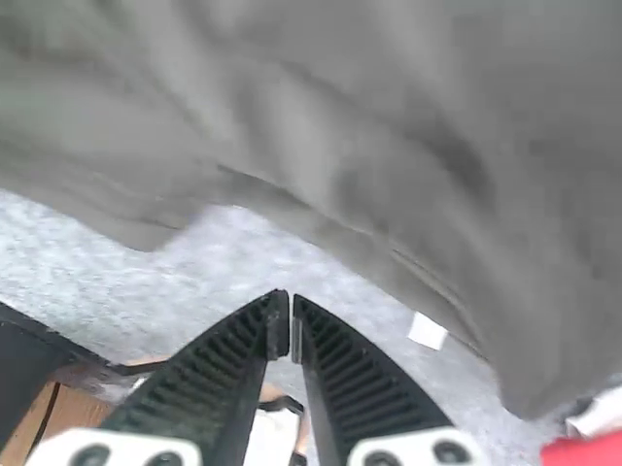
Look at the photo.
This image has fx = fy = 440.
Input: I'm wondering how far the surface at <208, 248> is from the surface at <53, 37>. Answer in cm.
Output: ~9.8 cm
Input: Say which is nearer to the lens: the surface at <339, 405> or the surface at <53, 37>.
Output: the surface at <339, 405>
Input: camera to the surface at <122, 111> distance pls
Answer in cm.
Output: ~16.4 cm
Input: Looking at this photo, what's the depth of the surface at <186, 198>? Answer in cm.
Output: ~18.5 cm
Input: Does the surface at <370, 158> or the surface at <208, 248> sit farther from the camera?
Output: the surface at <208, 248>
Input: What depth does the camera see the surface at <224, 257> at? Answer in cm.
Output: ~20.2 cm
Input: how far is it the surface at <339, 405> to the surface at <370, 158>
Answer in cm.
Output: ~10.2 cm
